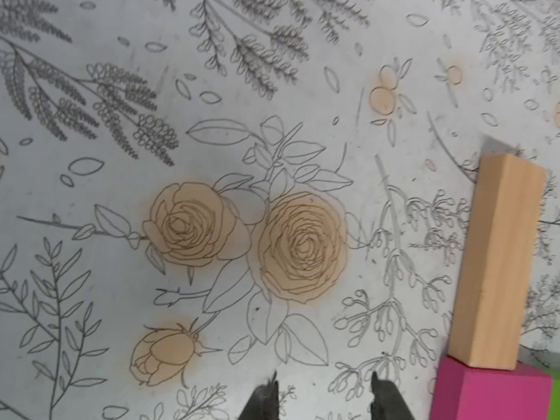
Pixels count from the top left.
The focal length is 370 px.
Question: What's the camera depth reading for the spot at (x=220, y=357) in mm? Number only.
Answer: 130

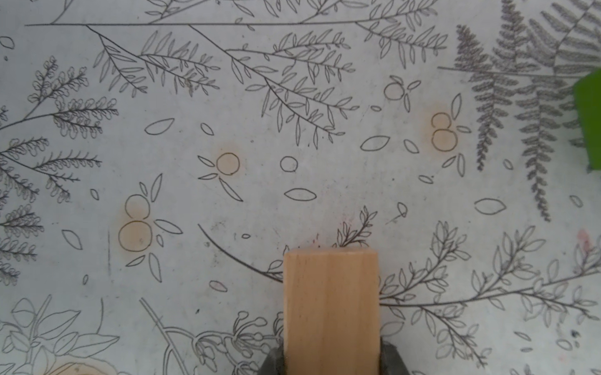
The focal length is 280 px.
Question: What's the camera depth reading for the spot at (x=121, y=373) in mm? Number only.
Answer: 105

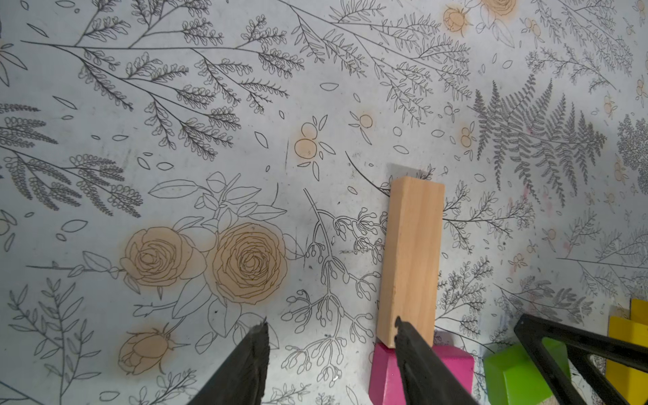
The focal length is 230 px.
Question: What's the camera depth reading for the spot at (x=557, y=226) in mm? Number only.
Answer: 185

